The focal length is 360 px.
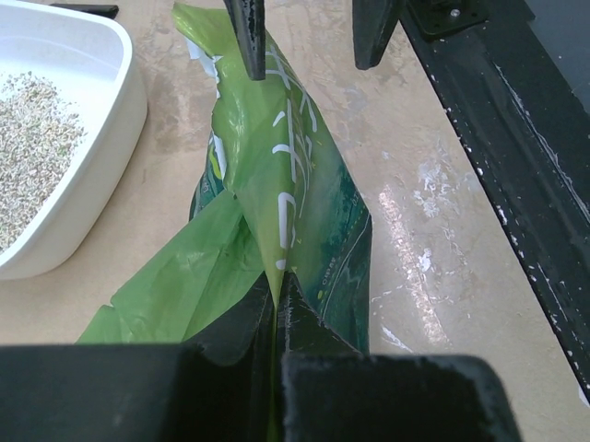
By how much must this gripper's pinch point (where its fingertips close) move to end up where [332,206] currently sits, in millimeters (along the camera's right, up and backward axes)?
(24, 33, -36)

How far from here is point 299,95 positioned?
168mm

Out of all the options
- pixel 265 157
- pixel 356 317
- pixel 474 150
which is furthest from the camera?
pixel 474 150

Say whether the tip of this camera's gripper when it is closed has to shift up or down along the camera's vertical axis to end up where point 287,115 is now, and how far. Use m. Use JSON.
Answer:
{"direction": "up", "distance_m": 0.068}

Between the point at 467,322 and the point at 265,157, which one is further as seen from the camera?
the point at 467,322

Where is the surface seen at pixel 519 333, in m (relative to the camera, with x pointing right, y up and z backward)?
(0.169, -0.085, -0.274)

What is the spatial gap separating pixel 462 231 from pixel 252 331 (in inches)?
10.58

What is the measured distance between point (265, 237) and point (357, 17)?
0.097 meters

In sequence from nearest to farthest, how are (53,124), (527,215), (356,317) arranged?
(356,317), (527,215), (53,124)

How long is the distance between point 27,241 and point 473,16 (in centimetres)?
46.9

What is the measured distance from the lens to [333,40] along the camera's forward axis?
0.404m

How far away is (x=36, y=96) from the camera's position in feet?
1.399

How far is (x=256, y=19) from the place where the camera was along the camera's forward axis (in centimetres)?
11.6

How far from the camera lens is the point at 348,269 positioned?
0.668ft

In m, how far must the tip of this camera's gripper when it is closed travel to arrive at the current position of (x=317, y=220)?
0.039

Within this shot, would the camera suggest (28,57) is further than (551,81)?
Yes

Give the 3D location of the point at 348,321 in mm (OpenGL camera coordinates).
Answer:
(27, -55, -204)

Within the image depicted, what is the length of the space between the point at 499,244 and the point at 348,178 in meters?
0.179

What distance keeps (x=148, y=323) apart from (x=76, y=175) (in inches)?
8.18

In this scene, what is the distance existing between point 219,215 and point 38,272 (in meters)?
0.248

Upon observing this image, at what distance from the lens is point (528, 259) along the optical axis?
290 mm

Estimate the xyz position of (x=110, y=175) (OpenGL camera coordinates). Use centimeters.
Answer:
(-18.2, 4.6, -34.0)

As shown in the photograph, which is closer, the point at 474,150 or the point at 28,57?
the point at 474,150

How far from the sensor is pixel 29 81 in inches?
17.19

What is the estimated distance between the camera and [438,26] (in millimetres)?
378

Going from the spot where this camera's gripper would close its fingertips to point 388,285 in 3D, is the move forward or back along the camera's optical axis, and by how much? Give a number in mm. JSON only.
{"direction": "forward", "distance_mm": 152}

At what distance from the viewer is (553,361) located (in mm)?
265
